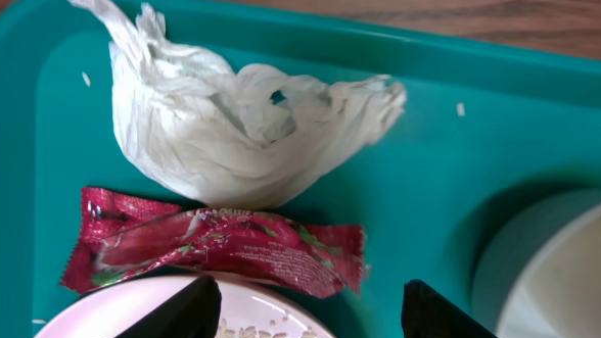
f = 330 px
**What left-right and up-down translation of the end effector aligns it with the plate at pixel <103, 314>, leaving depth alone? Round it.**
Left by 0.10 m, down by 0.06 m.

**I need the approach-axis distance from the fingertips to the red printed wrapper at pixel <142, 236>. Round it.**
0.05 m.

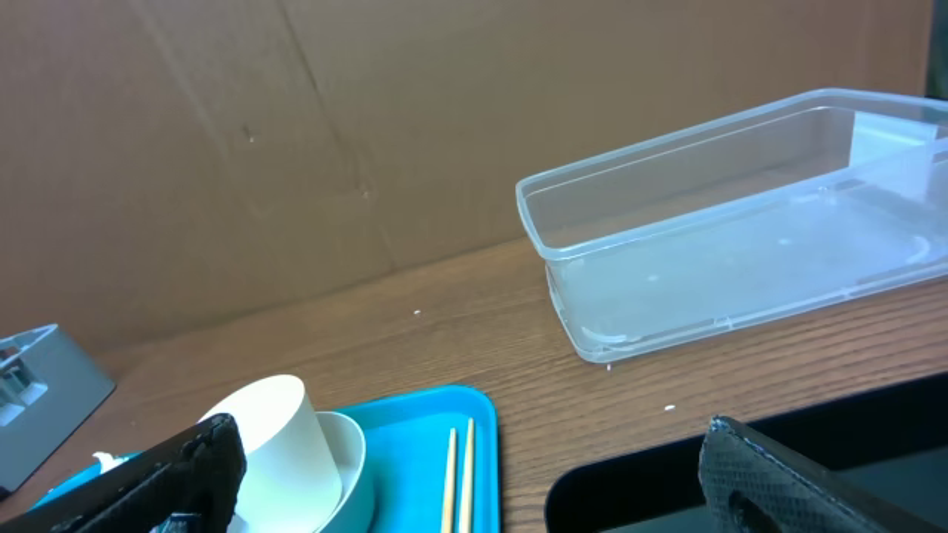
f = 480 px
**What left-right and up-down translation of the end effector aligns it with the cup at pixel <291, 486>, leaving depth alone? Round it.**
Left by 0.10 m, down by 0.16 m.

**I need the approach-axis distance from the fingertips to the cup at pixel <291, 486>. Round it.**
0.13 m.

